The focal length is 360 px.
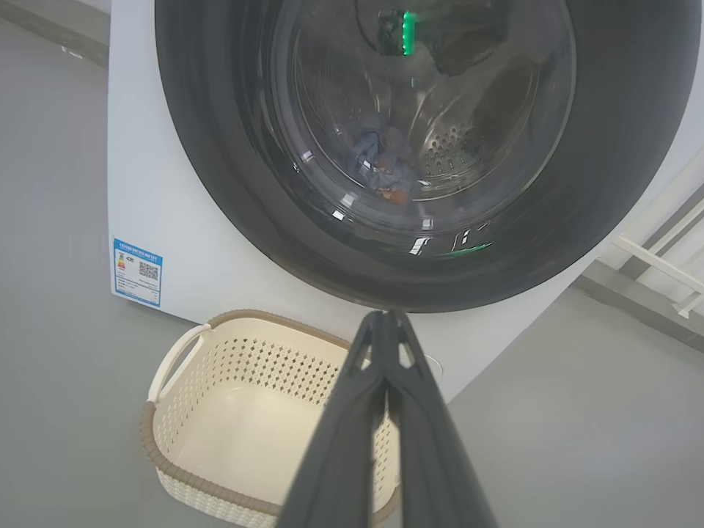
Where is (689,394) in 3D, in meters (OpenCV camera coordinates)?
(1.187, 0.458, 1.071)

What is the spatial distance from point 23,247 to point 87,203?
0.151 meters

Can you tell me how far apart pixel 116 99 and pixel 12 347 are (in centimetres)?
35.4

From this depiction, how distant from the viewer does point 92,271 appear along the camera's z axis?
2.064 feet

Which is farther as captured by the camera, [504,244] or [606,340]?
[606,340]

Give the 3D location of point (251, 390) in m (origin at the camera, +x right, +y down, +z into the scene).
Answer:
(-0.153, 0.196, 0.563)

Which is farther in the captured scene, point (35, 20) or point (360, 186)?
point (35, 20)

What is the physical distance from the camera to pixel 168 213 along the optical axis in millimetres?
479

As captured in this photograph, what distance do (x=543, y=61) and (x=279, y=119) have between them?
274 mm

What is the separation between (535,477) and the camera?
0.615 m

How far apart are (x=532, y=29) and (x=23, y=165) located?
0.919m

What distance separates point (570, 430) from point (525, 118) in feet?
2.433

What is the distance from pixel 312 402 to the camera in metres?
0.573

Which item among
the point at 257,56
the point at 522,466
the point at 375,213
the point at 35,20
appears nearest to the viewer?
the point at 257,56

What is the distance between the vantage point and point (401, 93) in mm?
388

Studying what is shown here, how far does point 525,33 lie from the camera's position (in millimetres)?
311

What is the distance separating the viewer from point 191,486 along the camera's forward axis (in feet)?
1.074

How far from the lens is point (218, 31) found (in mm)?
340

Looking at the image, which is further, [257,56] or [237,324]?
[237,324]

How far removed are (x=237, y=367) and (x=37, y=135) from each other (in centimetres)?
72.7

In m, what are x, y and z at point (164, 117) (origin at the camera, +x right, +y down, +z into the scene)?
(-0.198, -0.156, 0.410)

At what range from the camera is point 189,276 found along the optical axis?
53.8cm

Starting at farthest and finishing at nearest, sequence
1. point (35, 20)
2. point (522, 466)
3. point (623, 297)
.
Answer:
point (623, 297) > point (35, 20) > point (522, 466)
